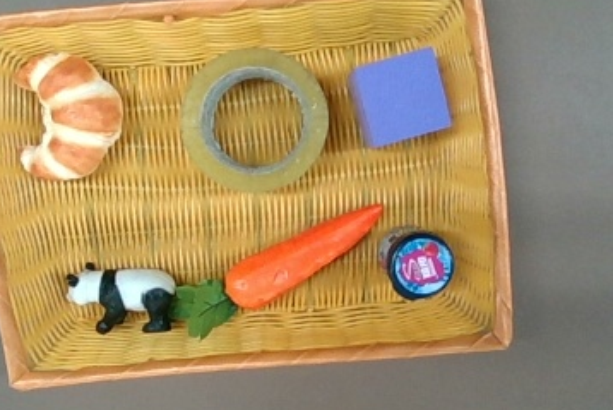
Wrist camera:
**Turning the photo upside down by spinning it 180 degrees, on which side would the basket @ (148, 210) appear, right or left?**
right

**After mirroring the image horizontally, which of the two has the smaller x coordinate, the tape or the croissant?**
the tape

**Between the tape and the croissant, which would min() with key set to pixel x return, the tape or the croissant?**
the croissant

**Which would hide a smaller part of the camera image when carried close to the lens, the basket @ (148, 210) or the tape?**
the tape

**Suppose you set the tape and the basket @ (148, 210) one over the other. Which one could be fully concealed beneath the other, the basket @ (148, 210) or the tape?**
the tape

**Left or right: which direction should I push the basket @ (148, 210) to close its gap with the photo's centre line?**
right

